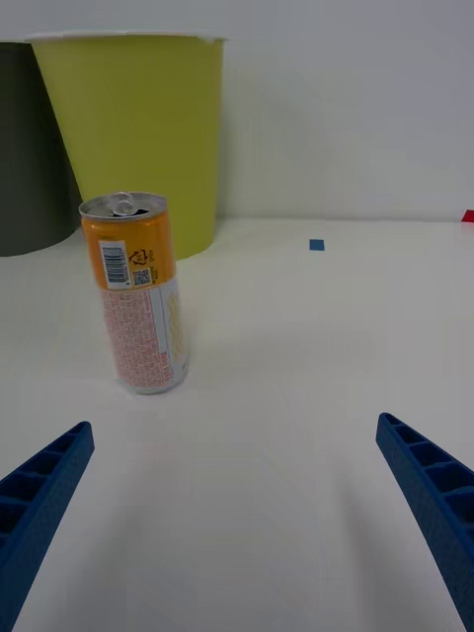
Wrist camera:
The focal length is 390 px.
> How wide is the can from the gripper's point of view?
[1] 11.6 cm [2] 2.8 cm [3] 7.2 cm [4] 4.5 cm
4
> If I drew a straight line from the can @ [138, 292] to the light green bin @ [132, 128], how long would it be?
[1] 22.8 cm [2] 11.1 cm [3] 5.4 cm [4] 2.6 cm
1
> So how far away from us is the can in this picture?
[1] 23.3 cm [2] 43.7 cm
1
